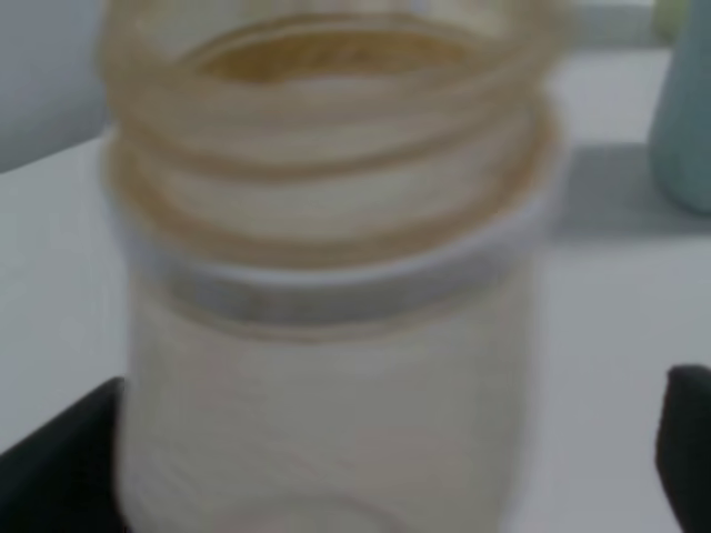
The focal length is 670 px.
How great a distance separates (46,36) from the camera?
317 millimetres

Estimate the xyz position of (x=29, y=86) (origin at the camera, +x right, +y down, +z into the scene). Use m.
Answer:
(-0.150, -0.081, 0.314)

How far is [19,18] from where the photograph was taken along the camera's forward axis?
0.305 metres

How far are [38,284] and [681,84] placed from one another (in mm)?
241

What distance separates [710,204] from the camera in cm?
26.7

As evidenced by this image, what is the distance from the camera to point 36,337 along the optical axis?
20.1 cm

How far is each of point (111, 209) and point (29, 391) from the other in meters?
0.090

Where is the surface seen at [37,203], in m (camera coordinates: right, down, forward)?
(-0.115, -0.021, 0.248)

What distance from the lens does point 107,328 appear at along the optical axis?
0.206 meters

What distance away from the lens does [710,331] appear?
8.73 inches

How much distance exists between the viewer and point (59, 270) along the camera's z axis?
0.223 metres

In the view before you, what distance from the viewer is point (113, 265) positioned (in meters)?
0.225

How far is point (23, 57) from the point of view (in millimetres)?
311

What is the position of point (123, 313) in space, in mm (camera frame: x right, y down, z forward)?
(-71, 16, 209)
